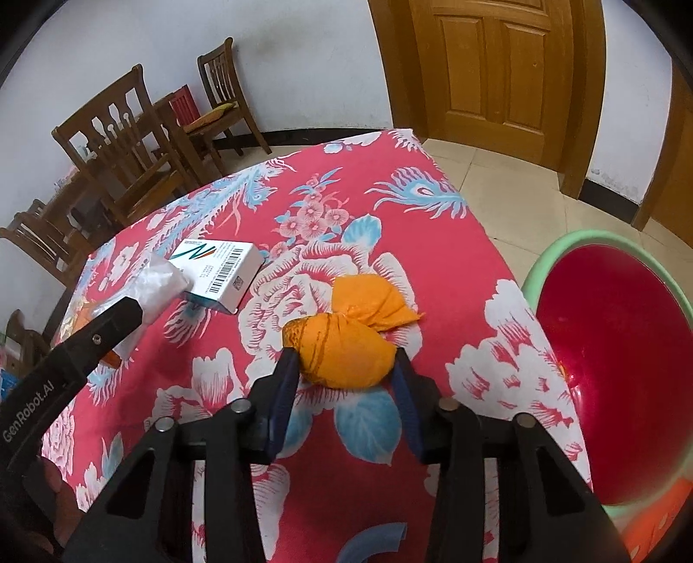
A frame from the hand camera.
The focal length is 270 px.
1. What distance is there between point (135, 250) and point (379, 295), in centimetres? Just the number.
33.0
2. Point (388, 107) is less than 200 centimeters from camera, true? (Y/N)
Y
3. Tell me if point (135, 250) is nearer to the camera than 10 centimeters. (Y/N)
N
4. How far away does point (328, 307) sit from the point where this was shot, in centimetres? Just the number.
15.6
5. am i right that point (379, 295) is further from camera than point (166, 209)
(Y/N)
N
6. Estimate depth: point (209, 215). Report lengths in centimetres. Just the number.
26.0
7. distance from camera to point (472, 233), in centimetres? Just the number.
16.6
